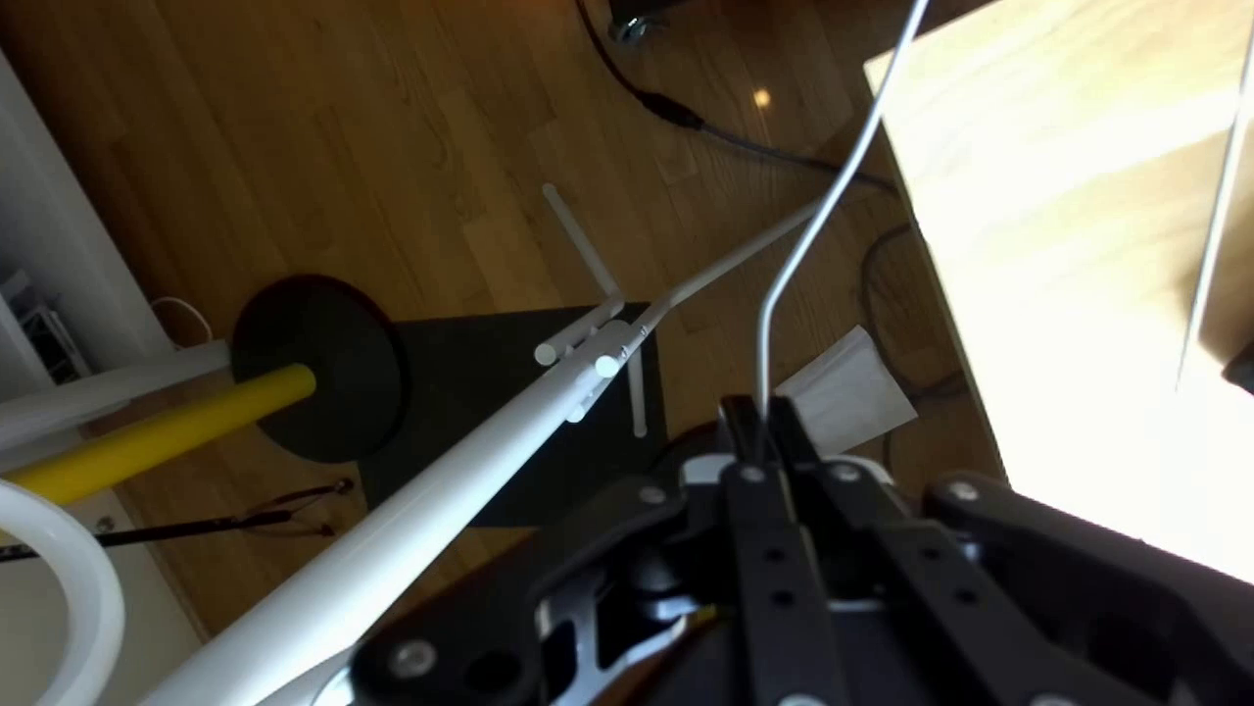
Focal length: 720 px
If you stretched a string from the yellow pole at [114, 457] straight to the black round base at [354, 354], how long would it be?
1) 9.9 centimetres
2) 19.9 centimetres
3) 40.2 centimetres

3)

